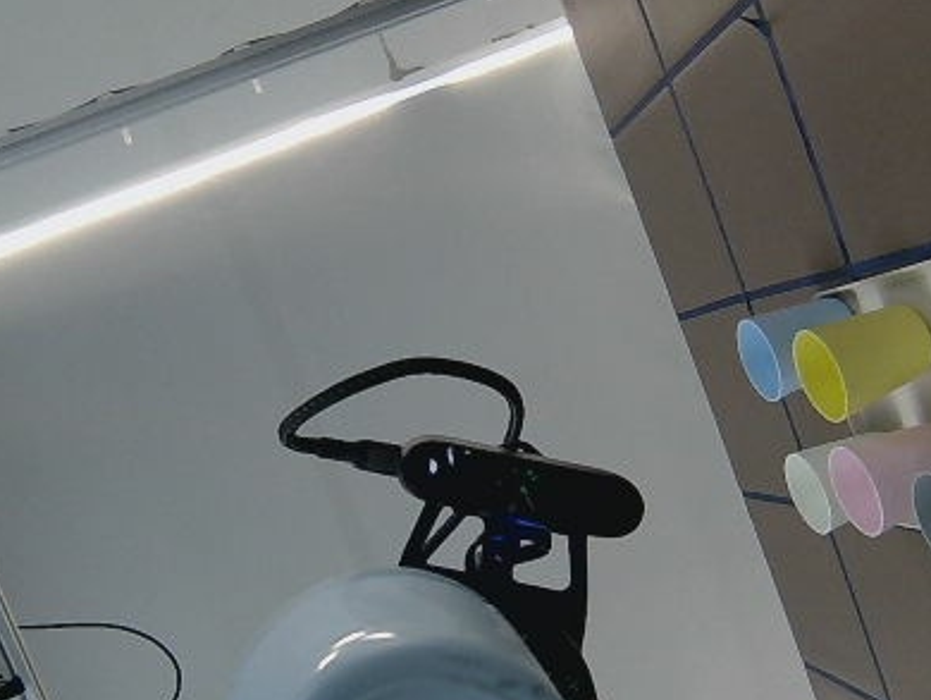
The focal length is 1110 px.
> Confirm or deny: the IKEA cup located at (x=865, y=357) is wider than 160 millimetres.
No
> Please estimate the real-world length of the IKEA cup located at (x=865, y=357), taking its longest visible dimension. In mm, please. Roughly is fine. Leave out the unit.
103
> Estimate depth: the IKEA cup located at (x=865, y=357). In mm, please. Roughly is fine. Leave out the unit.
829
